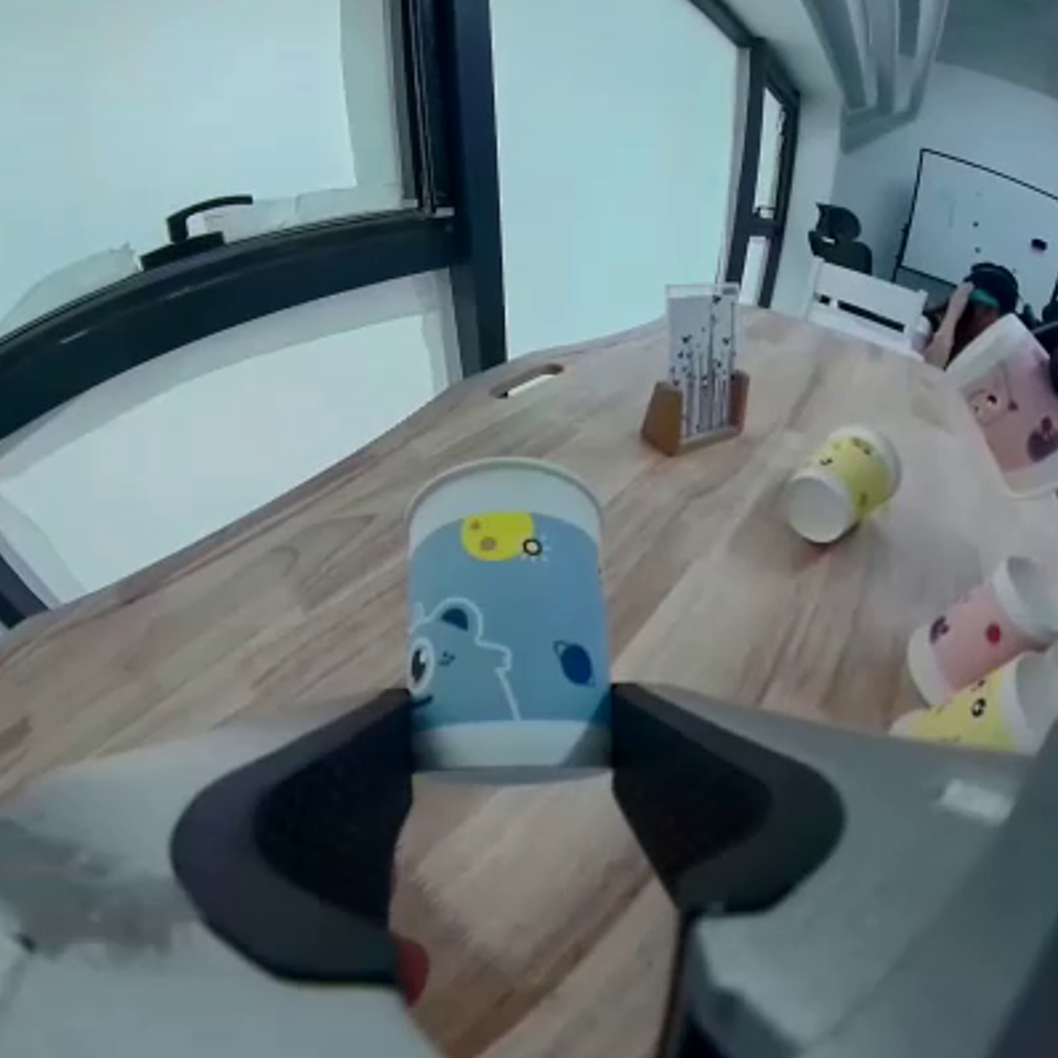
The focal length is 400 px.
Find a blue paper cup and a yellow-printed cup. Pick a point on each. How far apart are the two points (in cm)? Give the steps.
Blue paper cup: at (503, 540), depth ≈ 10.2 cm
Yellow-printed cup: at (851, 474), depth ≈ 22.6 cm
Offset across the image ≈ 24.4 cm
Depth offset = 22.6 - 10.2 = 12.4 cm
Distance = sqrt(offset across the image^2 + depth offset^2) = sqrt(24.4^2 + 12.4^2) = 27.4 cm
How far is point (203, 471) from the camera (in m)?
0.555
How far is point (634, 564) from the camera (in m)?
0.255
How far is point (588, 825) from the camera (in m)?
0.142
